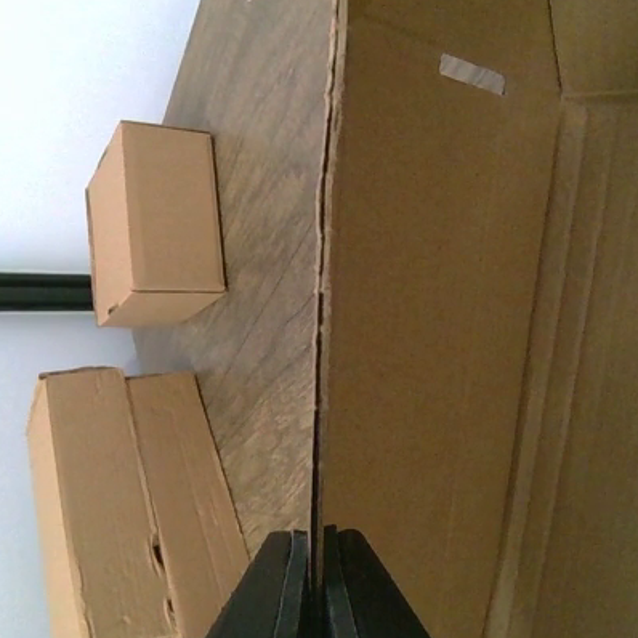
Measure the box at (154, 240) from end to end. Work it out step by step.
Actual size ≈ 13.2 cm
Edges: (146, 124), (161, 322)
Size in pixels = √((161 - 146)² + (322 - 124)²) = 199 px
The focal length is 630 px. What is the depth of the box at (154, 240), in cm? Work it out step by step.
Distance = focal length × actual size / size in pixels = 630 × 13.2 / 199 = 41.8 cm
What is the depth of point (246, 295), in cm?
38.5
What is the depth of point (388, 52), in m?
0.12
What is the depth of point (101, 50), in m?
0.48
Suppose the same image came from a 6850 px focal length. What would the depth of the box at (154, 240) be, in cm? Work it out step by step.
Distance = focal length × actual size / size in pixels = 6850 × 13.2 / 199 = 454.4 cm
